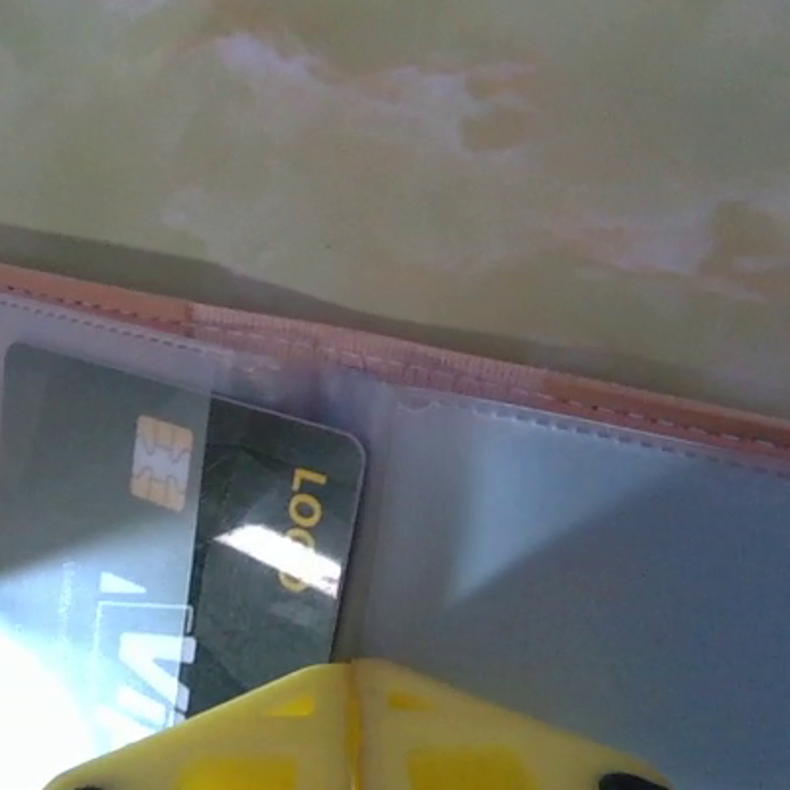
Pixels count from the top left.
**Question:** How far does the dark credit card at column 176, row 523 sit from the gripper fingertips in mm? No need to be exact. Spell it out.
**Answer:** thirty-three millimetres

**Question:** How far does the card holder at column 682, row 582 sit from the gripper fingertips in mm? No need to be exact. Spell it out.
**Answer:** forty-one millimetres

